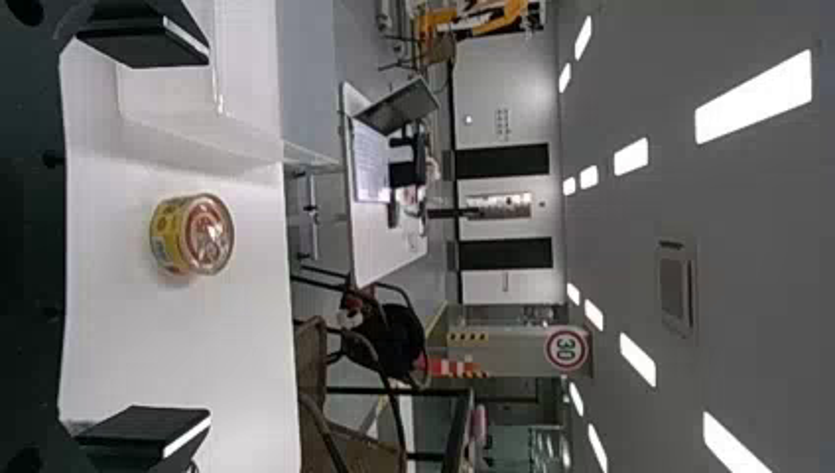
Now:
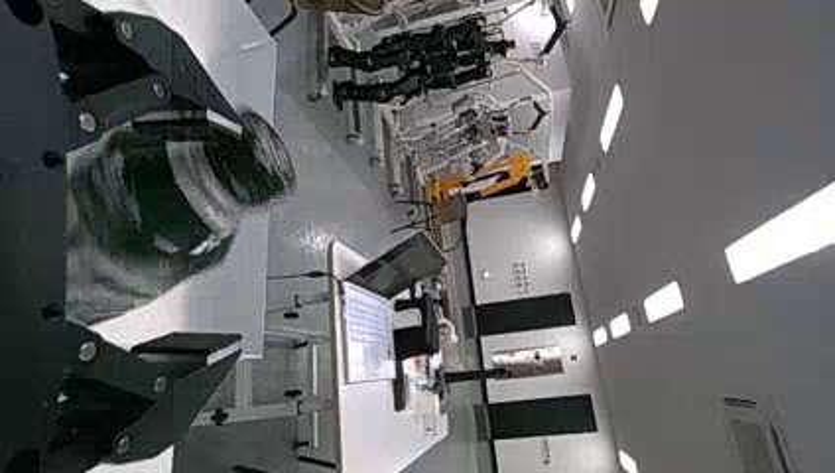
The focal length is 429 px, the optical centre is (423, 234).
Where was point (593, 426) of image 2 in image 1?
[549, 263]
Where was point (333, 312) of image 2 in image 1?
[345, 143]
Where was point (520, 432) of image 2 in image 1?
[485, 266]
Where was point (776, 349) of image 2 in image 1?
[711, 202]
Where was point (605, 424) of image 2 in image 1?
[560, 262]
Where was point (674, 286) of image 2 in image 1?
[643, 143]
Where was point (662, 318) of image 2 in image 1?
[627, 172]
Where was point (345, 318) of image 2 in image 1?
[354, 149]
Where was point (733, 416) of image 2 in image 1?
[663, 255]
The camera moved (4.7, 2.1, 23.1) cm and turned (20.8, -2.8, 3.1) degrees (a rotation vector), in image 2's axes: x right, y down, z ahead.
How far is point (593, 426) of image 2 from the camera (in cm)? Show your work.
In image 1: (549, 263)
Lens distortion: small
Corrected for the turn = (549, 263) rotated by (-20.8, 2.8, -3.1) degrees = (592, 424)
Disparity in y = 424 - 426 = -2 px, too small to triangulate
Depth ≈ 636.0 cm
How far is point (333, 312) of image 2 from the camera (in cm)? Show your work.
In image 1: (345, 143)
Lens distortion: small
Corrected for the turn = (345, 143) rotated by (-20.8, 2.8, -3.1) degrees = (367, 304)
Disparity in x = 367 - 333 = 34 px
Pixels from centre = 367 - 423 = -56 px
Depth = (focal length × move right - pixels from centre × move ahead) / disparity = (429 × 4.7 - (-56) × 23.1) / 34 = (2016.3 - (-1293.6)) / 34 = 3309.9 / 34 = 97.4 cm
